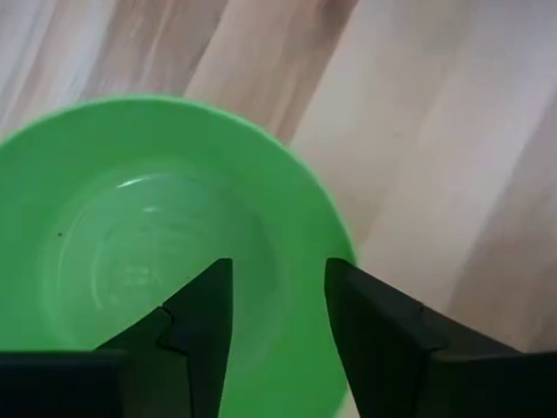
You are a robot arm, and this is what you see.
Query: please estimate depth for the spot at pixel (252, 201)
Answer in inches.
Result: ~5.5 in
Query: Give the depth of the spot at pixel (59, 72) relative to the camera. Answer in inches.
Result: ~5.2 in
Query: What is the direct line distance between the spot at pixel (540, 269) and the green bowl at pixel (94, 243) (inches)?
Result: ~7.3 in
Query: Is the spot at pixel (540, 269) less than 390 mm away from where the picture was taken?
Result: yes
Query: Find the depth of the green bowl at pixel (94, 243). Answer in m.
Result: ~0.134 m
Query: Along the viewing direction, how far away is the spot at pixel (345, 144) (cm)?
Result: ~15.2 cm
